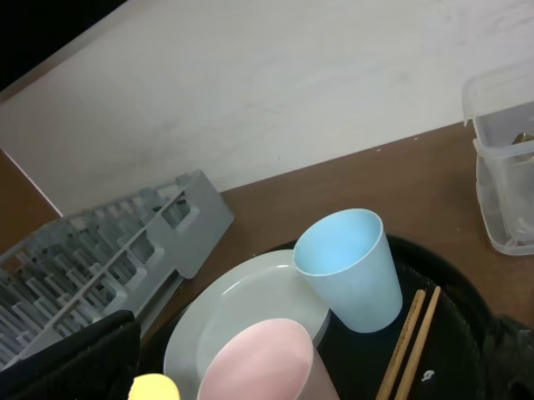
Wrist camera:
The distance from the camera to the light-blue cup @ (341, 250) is 32.5 cm.
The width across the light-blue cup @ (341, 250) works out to 6.6 cm.
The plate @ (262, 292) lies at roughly 41.3 cm from the camera.
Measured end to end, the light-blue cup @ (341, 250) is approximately 10.1 cm.
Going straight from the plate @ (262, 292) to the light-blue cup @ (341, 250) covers 13.5 cm.
